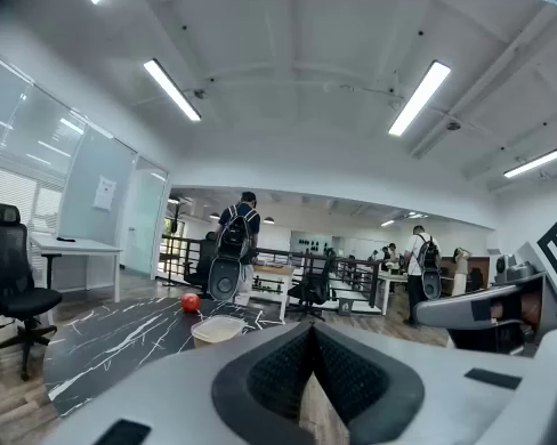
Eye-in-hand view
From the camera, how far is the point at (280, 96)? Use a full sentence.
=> The point at (280, 96) lies at roughly 287.9 cm from the camera.
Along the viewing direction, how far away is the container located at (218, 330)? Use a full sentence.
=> From where the picture was taken, the container located at (218, 330) is about 54.5 cm away.
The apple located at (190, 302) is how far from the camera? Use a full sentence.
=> Along the camera's viewing axis, the apple located at (190, 302) is 67.3 cm out.
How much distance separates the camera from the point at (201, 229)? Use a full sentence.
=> The estimated depth of the point at (201, 229) from the camera is 568.7 cm.
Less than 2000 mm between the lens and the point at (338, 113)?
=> no
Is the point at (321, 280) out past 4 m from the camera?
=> no
